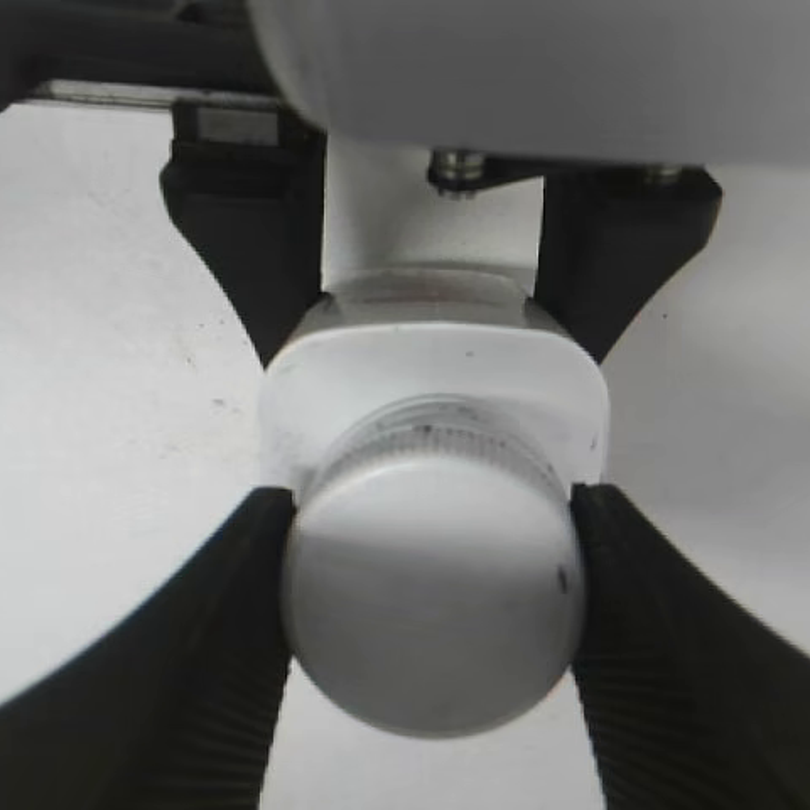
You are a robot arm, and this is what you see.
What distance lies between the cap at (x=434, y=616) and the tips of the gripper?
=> 0.019 m
